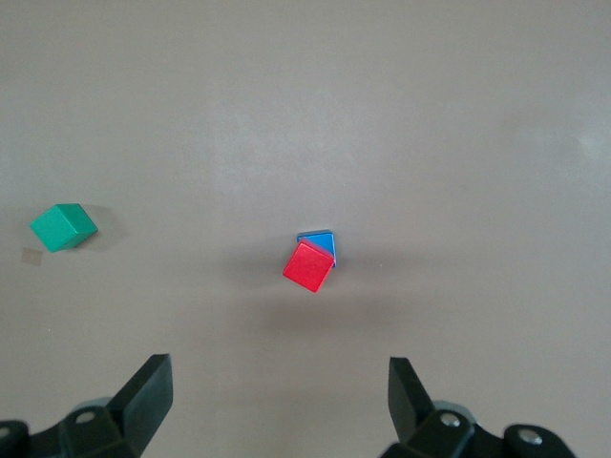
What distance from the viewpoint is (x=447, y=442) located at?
0.096m

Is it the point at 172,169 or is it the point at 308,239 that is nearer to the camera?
the point at 308,239

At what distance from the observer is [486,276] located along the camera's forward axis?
56.2 centimetres

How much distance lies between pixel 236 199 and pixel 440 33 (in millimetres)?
381

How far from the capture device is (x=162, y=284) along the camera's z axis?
0.560 m

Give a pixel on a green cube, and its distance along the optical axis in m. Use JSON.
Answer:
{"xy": [64, 226], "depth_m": 0.499}

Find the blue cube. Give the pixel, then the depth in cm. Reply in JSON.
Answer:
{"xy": [321, 240], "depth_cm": 50.6}

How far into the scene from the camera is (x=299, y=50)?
0.527 m

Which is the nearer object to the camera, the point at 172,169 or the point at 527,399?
the point at 172,169

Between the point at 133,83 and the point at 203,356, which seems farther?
the point at 203,356

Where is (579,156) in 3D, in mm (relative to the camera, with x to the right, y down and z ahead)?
(406, -111, 546)

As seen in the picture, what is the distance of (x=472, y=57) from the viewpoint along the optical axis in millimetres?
530

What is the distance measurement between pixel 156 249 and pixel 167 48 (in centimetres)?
29.3

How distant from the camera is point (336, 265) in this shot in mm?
558

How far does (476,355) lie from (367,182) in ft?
1.054

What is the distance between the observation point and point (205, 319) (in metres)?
0.566

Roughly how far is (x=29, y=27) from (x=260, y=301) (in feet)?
1.682

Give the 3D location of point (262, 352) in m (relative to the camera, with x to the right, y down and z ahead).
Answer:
(-0.071, 0.189, 0.571)

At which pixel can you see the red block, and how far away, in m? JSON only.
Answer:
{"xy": [309, 267], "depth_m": 0.462}

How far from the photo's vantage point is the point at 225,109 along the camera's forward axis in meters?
0.534
